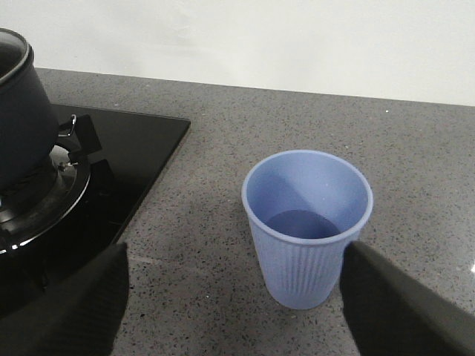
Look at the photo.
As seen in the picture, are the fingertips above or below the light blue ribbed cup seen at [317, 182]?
The fingertips appear below the light blue ribbed cup seen at [317, 182] in the picture.

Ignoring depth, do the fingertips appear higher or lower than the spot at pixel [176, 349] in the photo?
The fingertips are higher in the photo.

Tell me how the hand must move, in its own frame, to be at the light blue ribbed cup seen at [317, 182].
Using the gripper's own axes, the move from the fingertips to the light blue ribbed cup seen at [317, 182] is 0.060 meters to the right, 0.034 meters down and 0.155 meters forward.

